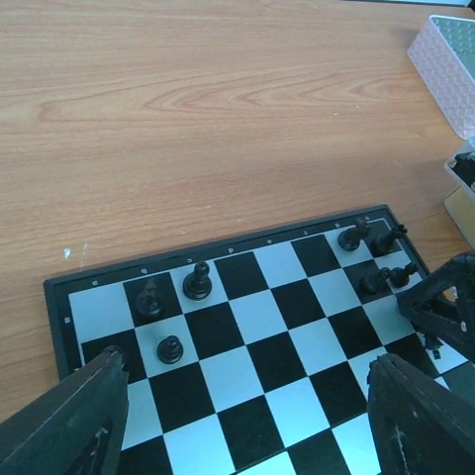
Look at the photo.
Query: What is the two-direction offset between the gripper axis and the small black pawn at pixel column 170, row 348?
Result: 4.4 cm left and 8.0 cm down
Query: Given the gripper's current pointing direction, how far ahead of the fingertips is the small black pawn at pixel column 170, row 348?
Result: 10.4 cm
